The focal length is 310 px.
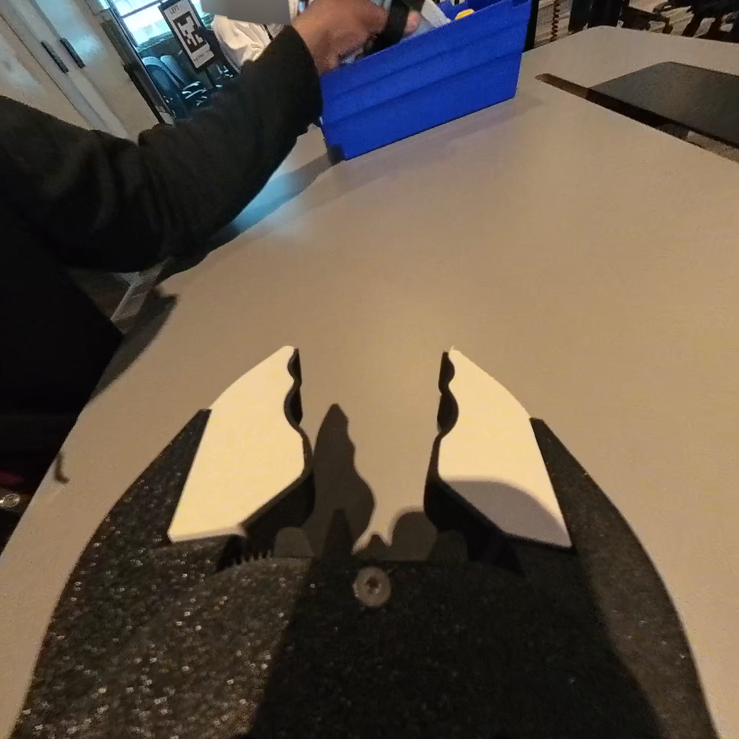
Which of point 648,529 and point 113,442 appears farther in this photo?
point 113,442

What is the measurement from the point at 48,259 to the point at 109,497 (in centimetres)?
23.9

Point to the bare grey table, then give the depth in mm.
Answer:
[480, 259], 259 mm

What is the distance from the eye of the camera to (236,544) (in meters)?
0.061

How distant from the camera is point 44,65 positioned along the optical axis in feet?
6.666

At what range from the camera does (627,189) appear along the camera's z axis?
0.264 m

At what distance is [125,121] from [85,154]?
11.276ft

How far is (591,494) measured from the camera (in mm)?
67

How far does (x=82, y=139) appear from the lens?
29.6 centimetres

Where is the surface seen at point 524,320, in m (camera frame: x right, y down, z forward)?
(0.105, -0.033, 0.211)

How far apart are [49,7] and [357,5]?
360.2cm

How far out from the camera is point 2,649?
6.61 inches

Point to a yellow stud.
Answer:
[463, 14]

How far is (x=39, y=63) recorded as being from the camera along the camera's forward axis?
201.3 cm

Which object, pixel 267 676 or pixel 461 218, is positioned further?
pixel 461 218

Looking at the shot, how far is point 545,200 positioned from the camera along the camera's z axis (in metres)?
0.286

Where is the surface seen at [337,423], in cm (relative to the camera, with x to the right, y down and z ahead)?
(-2.0, 3.5, 20.0)

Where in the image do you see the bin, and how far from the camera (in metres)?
(420, 80), 0.414 metres

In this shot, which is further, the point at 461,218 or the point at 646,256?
the point at 461,218

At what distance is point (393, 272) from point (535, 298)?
0.119 m
